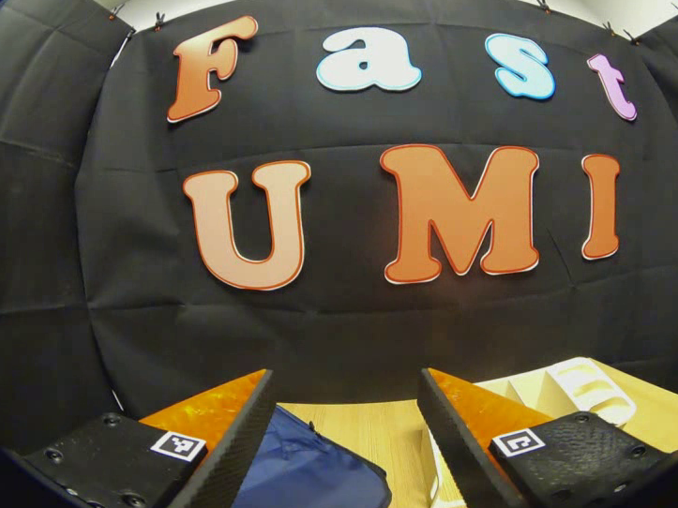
1. Which is farther from the spot the photo was taken from, the spot at (289, 446) or the wooden table near (389, 434)?
the wooden table near (389, 434)
2. How far off is the spot at (518, 366) from whoever took this picture? A rough figure will do.
71cm
3. Compute the norm of the vector from the wooden table near (389, 434) to the spot at (333, 242). A rough figure will do.
59cm
